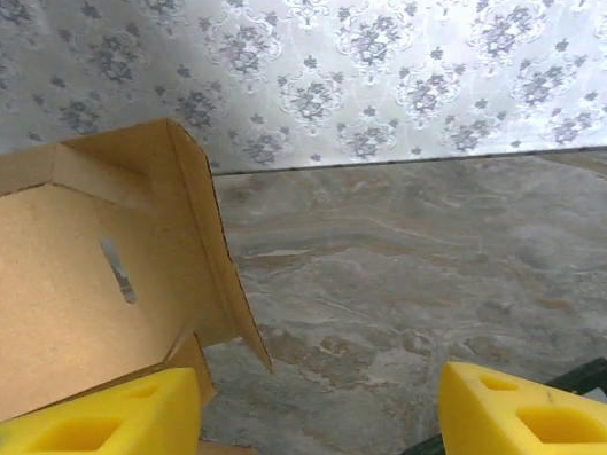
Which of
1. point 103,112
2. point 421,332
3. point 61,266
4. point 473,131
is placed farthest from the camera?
point 473,131

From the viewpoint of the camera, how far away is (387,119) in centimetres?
46.9

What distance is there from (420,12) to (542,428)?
369mm

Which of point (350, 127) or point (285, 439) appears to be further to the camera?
point (350, 127)

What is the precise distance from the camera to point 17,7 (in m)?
0.350

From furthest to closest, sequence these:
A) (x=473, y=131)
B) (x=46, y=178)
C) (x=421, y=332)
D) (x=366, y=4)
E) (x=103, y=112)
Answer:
(x=473, y=131) → (x=103, y=112) → (x=421, y=332) → (x=366, y=4) → (x=46, y=178)

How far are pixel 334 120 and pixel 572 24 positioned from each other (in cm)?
23.2

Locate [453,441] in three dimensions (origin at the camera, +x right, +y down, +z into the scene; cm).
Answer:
(2.9, 4.2, 8.6)

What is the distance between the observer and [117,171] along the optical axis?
193 mm

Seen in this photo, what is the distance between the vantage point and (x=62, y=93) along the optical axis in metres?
0.423

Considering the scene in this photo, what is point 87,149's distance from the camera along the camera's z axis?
0.183 meters

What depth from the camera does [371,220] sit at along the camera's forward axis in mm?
482

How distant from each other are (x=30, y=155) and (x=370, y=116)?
14.01 inches

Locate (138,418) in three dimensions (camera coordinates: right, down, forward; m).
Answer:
(-0.026, 0.030, 0.071)

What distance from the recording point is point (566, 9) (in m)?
0.370

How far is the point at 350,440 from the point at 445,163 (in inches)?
12.52

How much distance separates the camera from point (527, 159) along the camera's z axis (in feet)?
1.685

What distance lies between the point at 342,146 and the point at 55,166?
0.370 metres

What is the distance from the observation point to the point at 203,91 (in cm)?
42.7

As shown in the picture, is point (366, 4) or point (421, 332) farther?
point (421, 332)

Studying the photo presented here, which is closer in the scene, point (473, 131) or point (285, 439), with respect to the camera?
point (285, 439)

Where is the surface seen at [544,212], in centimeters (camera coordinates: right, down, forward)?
(26.0, -1.6, 47.4)

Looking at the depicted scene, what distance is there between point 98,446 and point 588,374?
1.247 ft
